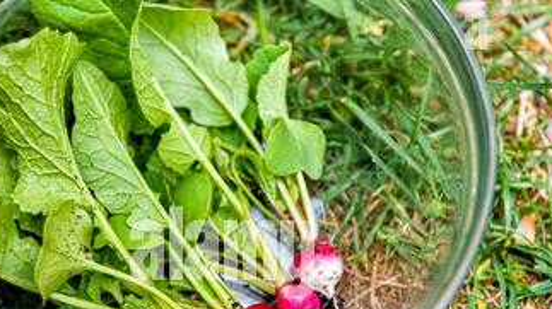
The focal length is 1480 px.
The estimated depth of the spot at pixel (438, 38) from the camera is 0.628 meters.
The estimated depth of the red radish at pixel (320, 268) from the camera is 0.632 meters.
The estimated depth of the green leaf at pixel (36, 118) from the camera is 0.601 meters.
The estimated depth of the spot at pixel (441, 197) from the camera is 0.647 meters.
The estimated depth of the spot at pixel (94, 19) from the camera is 0.614 meters.
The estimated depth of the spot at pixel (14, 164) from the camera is 0.614 meters.
